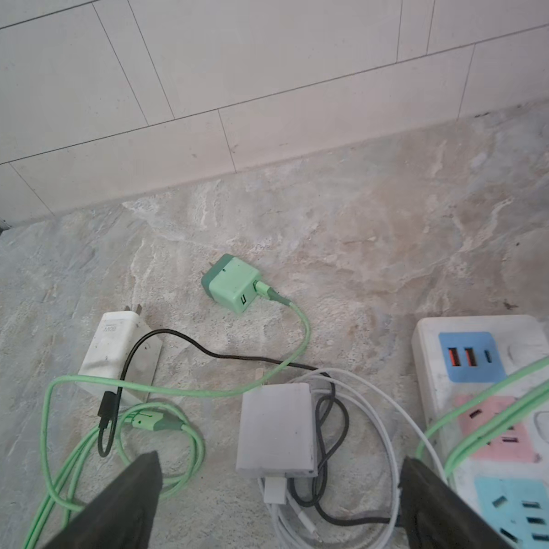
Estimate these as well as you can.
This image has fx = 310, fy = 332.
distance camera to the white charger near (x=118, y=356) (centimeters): 23
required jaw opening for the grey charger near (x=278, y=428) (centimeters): 5
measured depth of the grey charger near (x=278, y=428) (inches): 8
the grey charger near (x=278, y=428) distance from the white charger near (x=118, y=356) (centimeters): 13
